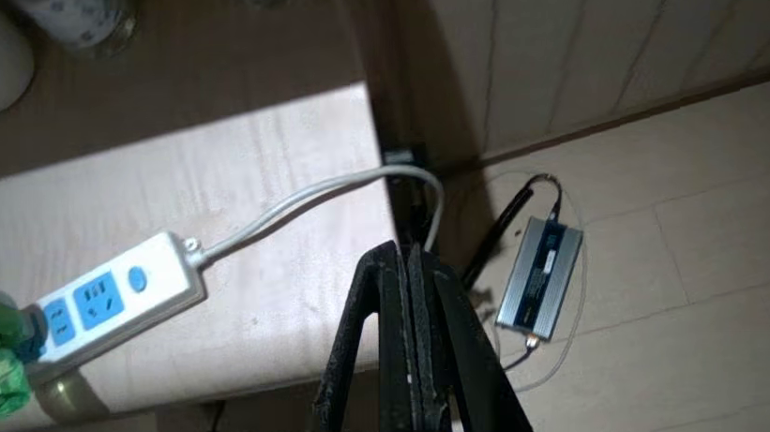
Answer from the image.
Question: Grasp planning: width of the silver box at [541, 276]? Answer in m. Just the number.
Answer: 0.097

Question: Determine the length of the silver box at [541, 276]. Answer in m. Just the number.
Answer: 0.218

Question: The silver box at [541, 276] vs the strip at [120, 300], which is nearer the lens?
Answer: strip

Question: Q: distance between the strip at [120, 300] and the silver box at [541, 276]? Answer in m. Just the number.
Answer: 0.819

